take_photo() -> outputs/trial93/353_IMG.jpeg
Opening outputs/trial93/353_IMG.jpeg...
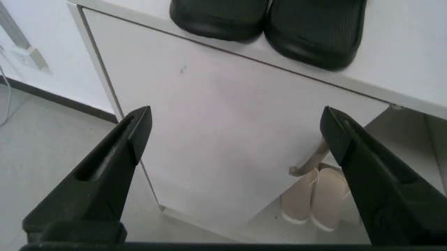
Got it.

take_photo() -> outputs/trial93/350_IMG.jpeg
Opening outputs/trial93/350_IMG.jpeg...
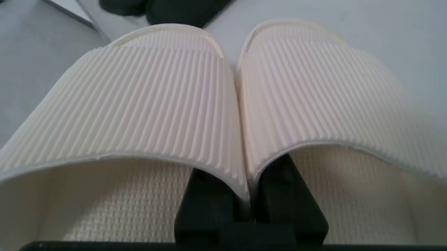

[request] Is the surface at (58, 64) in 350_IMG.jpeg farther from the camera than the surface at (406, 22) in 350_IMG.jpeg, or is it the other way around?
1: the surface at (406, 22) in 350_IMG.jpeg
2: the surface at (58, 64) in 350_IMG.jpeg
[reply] 2
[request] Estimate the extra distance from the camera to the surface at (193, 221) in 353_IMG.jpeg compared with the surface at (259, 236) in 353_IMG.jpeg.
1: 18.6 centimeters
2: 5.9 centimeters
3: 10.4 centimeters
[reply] 3
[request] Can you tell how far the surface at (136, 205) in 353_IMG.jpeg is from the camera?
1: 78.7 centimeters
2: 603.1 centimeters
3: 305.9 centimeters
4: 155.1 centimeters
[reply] 1
